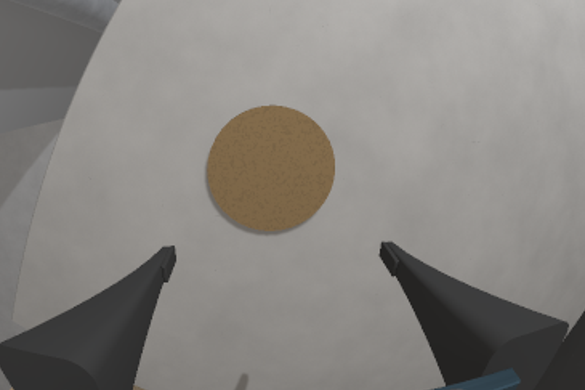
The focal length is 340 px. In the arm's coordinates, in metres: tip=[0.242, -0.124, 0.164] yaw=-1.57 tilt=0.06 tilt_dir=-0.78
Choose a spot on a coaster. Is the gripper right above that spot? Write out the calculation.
Coaster: pixel (271, 167)
Going straight down, the gripper lands at: (262, 181)
Offset right in the picture ≈ 0.007 m
Offset up in the picture ≈ 0.010 m
Picture right, in the arm's axes = (cos(yaw), sin(yaw)) = (cos(-1.57), sin(-1.57)) = (0.001, -1.000)
Picture up, in the arm's axes = (-sin(yaw), cos(yaw)) = (1.000, 0.001)
Move = offset right × picture right + offset up × picture up = 0.007 × (0.001, -1.000) + 0.010 × (1.000, 0.001) = (0.010, -0.007) m
Target = tip + move = (0.242, -0.124) + (0.010, -0.007) = (0.252, -0.131) m
Distance to move = √(0.010² + (-0.007)²) = 0.012 m
Lined up (within 0.02 m)? 0.012 < 0.02, so yes
